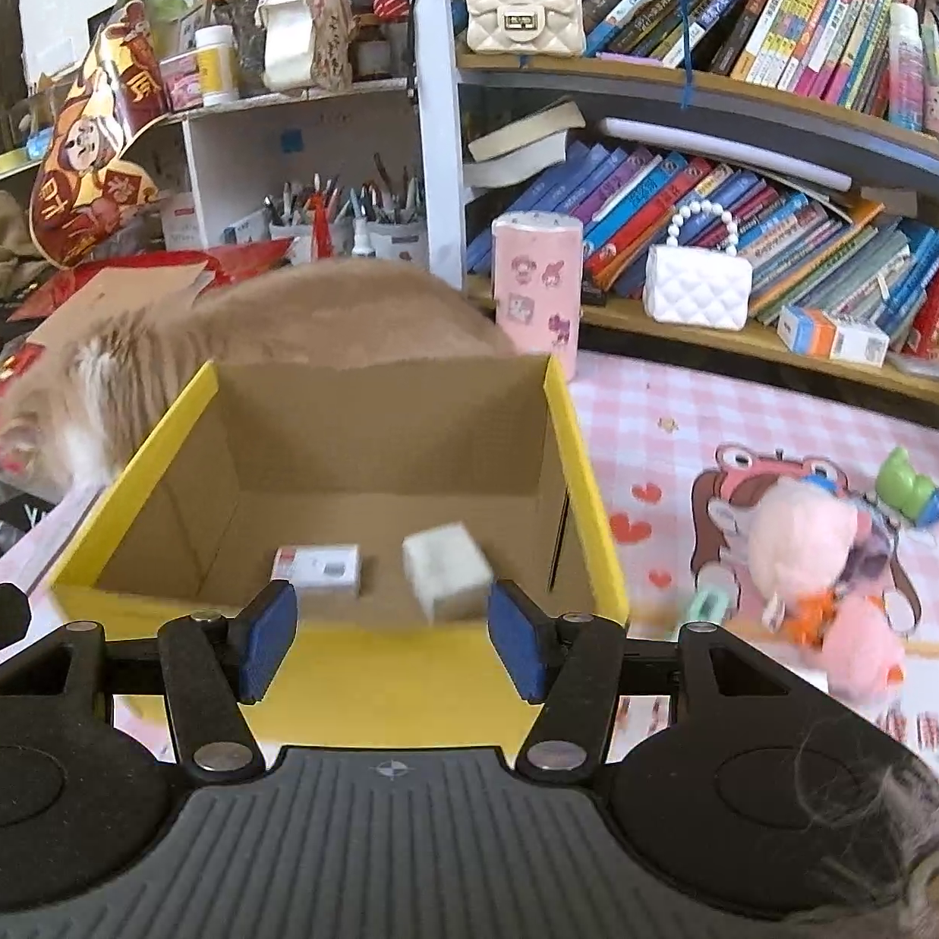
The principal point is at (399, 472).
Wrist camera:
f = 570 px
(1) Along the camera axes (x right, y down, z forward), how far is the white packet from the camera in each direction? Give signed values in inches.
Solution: (-1.7, 2.8, 14.0)
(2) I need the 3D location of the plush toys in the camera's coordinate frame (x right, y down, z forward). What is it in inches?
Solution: (10.4, 2.7, 10.5)
